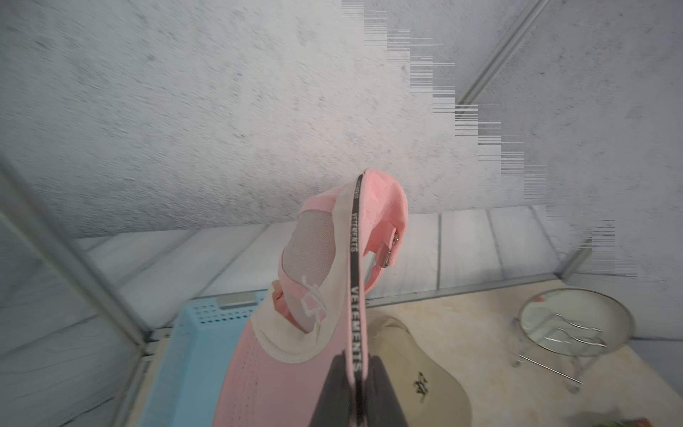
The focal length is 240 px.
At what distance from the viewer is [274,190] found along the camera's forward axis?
489 mm

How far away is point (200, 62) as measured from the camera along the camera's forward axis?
340mm

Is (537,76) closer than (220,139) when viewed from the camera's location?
No

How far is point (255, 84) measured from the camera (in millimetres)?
376

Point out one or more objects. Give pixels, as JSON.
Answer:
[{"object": "blue basket", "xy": [192, 355]}, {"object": "pink baseball cap", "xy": [381, 207]}]

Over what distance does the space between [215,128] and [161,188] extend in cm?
15.4

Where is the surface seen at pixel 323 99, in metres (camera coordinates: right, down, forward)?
(-0.046, -0.208, 0.419)

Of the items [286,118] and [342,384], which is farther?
[286,118]

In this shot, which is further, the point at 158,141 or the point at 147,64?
the point at 158,141

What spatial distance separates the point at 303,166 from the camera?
1.560 ft

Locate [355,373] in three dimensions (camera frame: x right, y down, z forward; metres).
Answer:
(0.002, 0.046, 0.079)

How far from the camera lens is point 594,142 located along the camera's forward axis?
0.543 m

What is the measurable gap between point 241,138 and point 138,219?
0.867ft

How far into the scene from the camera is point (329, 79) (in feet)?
1.328

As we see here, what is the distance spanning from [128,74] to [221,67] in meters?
0.122

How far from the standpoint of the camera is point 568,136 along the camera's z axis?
586 millimetres

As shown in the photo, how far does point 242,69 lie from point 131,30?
0.129m

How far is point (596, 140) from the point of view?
540mm
